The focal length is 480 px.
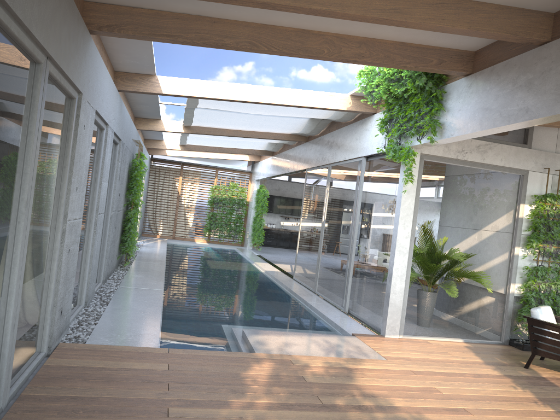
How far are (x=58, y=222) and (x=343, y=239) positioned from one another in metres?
5.51

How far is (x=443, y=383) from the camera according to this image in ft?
16.7

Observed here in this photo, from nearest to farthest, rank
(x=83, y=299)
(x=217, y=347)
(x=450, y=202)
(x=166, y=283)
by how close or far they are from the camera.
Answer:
1. (x=217, y=347)
2. (x=83, y=299)
3. (x=450, y=202)
4. (x=166, y=283)

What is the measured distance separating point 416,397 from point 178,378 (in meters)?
2.22

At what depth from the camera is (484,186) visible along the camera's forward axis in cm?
720

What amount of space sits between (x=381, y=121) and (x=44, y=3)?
5.29 m

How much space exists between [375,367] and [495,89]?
10.6 ft

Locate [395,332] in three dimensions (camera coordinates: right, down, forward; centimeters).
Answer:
(164, 174, 688)

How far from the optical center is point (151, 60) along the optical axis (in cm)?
657

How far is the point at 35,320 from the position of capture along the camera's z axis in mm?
4141

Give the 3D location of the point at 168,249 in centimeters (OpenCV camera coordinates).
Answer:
(-366, 130, 1588)

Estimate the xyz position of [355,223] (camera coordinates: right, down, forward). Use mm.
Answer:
(1309, 243, 8443)

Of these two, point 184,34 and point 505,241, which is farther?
point 505,241

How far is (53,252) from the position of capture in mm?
4491

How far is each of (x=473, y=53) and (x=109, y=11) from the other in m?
3.97

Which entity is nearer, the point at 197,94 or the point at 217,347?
the point at 217,347

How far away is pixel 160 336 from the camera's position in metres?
5.86

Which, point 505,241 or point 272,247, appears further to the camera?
point 272,247

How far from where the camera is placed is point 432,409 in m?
4.31

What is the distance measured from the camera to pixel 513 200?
7.32m

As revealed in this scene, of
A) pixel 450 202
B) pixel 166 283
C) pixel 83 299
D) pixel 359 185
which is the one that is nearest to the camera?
pixel 83 299

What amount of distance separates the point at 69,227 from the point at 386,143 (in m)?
4.82

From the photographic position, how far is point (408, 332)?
6.98m
